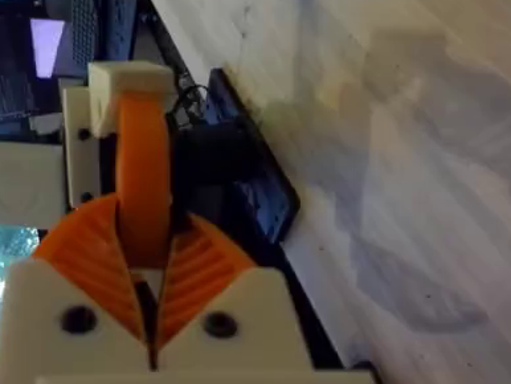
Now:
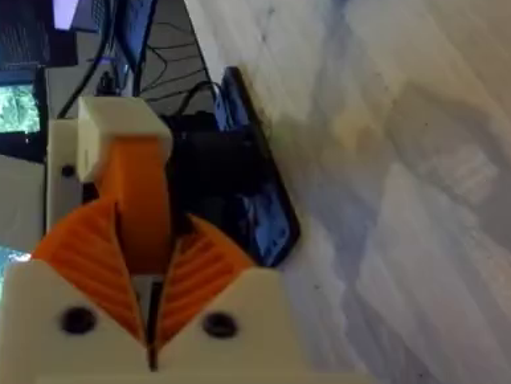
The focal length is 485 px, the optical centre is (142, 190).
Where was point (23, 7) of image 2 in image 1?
[5, 60]
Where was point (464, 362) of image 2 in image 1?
[462, 266]
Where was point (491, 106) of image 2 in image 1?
[448, 33]
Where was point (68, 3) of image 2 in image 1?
[48, 52]
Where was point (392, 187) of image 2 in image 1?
[376, 130]
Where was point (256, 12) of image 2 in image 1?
[233, 13]
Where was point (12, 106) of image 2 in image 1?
hidden
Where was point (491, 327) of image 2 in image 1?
[479, 225]
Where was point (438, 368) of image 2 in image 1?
[441, 282]
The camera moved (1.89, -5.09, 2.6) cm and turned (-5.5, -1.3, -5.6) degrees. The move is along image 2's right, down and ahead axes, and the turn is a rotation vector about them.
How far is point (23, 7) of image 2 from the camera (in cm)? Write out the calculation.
Match in image 1: (5, 60)
Lens distortion: small
With the camera's turn undone = (5, 60) rotated by (5.5, 1.3, 5.6) degrees = (29, -3)
Disparity in y = -3 − 7 = -10 px
Pixels from centre = -3 − 190 = -193 px
Depth = (focal length × move down − pixels from centre × move ahead) / disparity = (485 × (-5.09) − (-193) × 2.6) / (-10) = (-2468.65 − (-501.8)) / (-10) = -1966.85 / (-10) = 196.7 cm
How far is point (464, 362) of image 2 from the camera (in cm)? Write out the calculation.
Match in image 1: (462, 266)
Lens distortion: small
With the camera's turn undone = (462, 266) rotated by (5.5, 1.3, 5.6) degrees = (467, 251)
Disparity in y = 251 − 362 = -111 px
Pixels from centre = 251 − 190 = 61 px
Depth = (focal length × move down − pixels from centre × move ahead) / disparity = (485 × (-5.09) − 61 × 2.6) / (-111) = (-2468.65 − 158.6) / (-111) = -2627.25 / (-111) = 23.7 cm
